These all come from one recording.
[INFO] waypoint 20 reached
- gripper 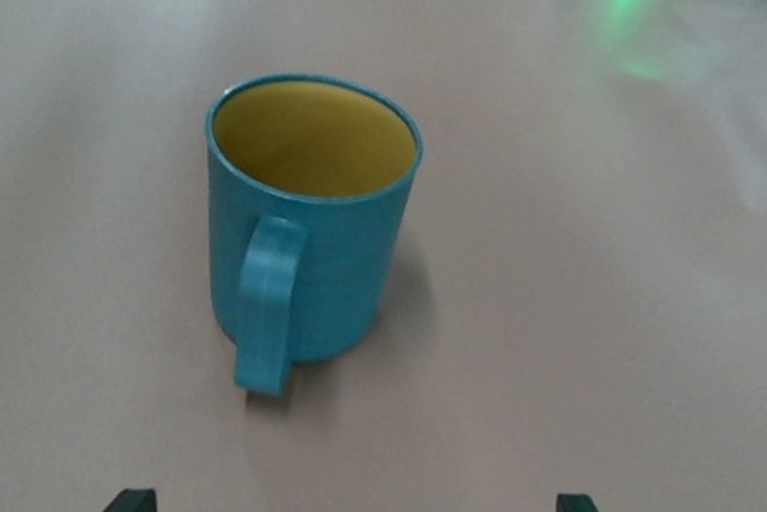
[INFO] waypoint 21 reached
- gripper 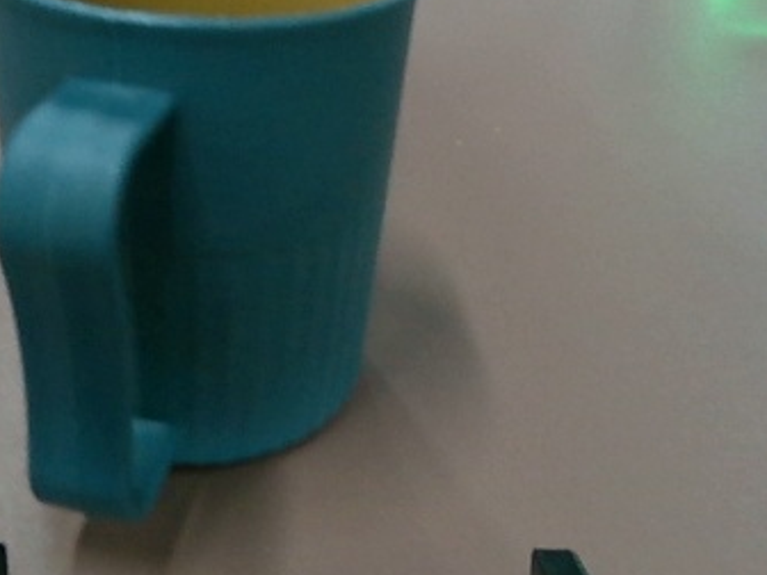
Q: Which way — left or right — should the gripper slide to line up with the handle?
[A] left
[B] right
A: [A] left
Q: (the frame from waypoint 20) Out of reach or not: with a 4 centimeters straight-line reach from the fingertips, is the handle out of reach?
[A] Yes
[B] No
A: [A] Yes
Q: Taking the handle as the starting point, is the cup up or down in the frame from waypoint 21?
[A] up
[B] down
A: [A] up
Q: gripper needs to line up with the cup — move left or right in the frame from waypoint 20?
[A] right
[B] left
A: [B] left
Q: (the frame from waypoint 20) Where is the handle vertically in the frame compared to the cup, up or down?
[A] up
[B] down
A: [B] down
